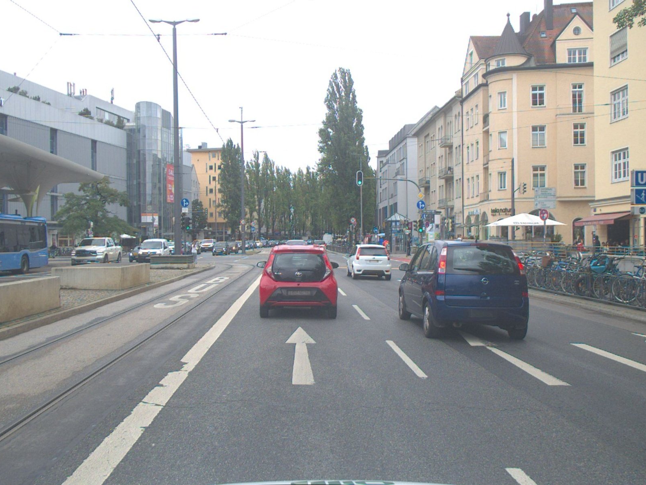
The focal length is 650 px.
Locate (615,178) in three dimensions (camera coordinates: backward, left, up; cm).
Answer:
(-4257, -1887, 392)

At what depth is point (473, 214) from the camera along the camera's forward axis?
75.4 m

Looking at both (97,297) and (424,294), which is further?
(97,297)

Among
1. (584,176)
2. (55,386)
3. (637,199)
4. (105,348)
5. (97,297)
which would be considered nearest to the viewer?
(55,386)

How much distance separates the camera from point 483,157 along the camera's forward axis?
7121 centimetres

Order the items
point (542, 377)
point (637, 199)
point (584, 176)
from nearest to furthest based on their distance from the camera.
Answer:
point (542, 377)
point (637, 199)
point (584, 176)

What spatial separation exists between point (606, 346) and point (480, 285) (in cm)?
222

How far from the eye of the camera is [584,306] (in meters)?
16.8

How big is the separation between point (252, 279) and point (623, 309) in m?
15.3

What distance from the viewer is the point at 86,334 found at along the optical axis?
1073cm

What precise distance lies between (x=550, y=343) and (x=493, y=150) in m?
58.2

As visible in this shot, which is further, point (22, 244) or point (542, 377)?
point (22, 244)

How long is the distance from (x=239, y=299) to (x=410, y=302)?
226 inches

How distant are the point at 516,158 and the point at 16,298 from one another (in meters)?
59.2

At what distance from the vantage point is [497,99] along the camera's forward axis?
6569 cm

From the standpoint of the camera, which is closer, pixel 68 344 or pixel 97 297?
pixel 68 344

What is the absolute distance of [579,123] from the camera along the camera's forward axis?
6359 centimetres

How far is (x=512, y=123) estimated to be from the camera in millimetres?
64906

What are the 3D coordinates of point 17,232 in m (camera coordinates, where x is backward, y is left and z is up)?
(-34.23, 16.22, 0.50)

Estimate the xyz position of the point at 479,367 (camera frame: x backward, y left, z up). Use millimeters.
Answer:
(-8433, -2012, -1524)

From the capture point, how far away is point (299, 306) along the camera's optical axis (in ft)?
41.5

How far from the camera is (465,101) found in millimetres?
78005

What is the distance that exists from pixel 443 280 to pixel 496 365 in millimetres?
2080
